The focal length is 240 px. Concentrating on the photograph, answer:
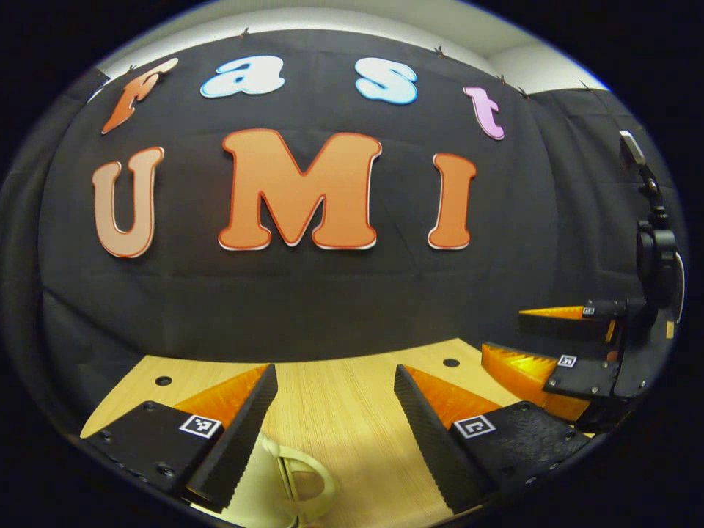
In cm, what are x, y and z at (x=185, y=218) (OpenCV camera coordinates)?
(-39.0, -12.5, 44.5)

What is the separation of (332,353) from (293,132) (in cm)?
67.6

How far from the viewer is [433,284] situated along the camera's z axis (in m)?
0.652

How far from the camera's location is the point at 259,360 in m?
0.585

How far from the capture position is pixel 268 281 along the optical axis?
0.530 metres

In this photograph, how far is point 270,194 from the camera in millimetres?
476

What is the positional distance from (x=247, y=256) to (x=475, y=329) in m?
0.807

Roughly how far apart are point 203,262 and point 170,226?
13.5cm

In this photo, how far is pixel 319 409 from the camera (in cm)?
43.3

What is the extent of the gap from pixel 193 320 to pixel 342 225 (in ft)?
1.580

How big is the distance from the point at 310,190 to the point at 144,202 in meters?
0.415

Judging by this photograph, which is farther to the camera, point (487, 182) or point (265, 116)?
point (487, 182)

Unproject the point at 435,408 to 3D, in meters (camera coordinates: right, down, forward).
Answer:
(0.040, 0.075, 0.084)

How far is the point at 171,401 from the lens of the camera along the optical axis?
0.342 metres

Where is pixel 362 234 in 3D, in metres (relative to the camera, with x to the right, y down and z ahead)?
(0.026, -0.080, 0.554)

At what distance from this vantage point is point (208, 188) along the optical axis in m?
0.439

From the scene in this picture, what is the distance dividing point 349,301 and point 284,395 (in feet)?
1.061

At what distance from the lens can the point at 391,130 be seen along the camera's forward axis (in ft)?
1.681

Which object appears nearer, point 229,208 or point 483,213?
point 229,208

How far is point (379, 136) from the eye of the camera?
1.671ft
